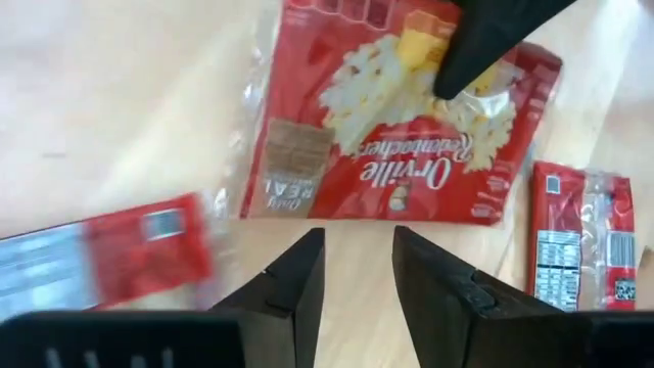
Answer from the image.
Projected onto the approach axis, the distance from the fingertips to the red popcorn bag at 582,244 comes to 11.8 cm.
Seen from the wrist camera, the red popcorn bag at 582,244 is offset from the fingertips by 17.7 cm to the right.
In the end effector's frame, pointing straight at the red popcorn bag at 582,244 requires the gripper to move down.
